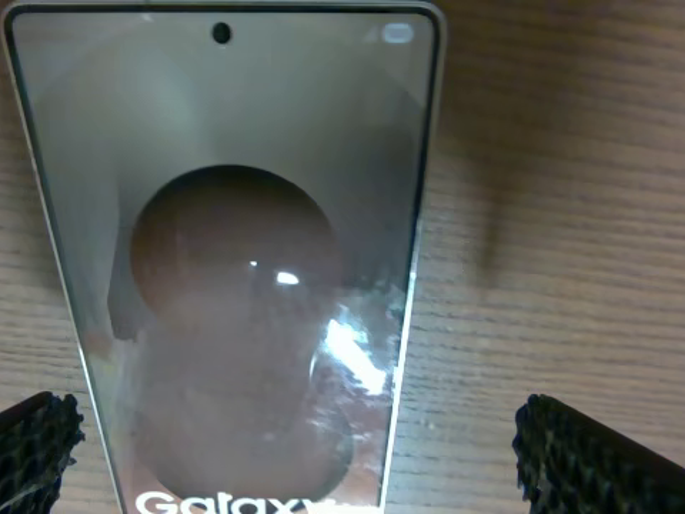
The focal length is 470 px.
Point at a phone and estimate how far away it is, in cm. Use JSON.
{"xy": [229, 119], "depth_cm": 8.8}
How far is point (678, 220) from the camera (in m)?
0.110
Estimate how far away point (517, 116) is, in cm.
9.9
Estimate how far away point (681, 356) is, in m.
0.127
